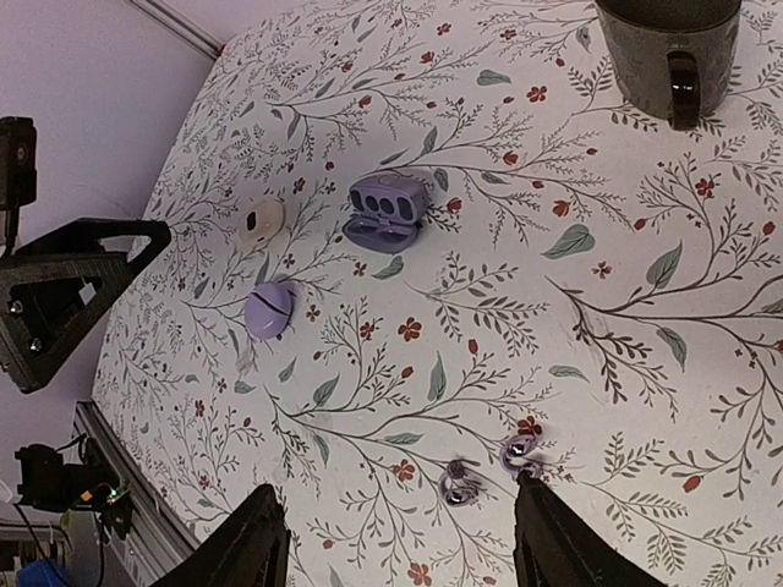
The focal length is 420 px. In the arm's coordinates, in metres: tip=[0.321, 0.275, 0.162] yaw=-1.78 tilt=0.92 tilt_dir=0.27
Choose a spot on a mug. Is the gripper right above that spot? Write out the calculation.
Mug: at (673, 48)
Going straight down, the gripper lands at: (538, 456)
Offset right in the image ≈ 0.124 m
Offset up in the image ≈ 0.184 m
Image right, in the arm's axes = (cos(yaw), sin(yaw)) = (cos(-1.78), sin(-1.78)) = (-0.208, -0.978)
Image up, in the arm's axes = (-sin(yaw), cos(yaw)) = (0.978, -0.208)
Move = offset right · image right + offset up · image up = 0.124 · (-0.208, -0.978) + 0.184 · (0.978, -0.208) = (0.154, -0.160) m
Target = tip + move = (0.321, 0.275) + (0.154, -0.160) = (0.475, 0.115) m
Length of the move = √(0.154² + (-0.160)²) = 0.222 m
Lined up (within 0.02 m)? 0.222 ≥ 0.02, so no
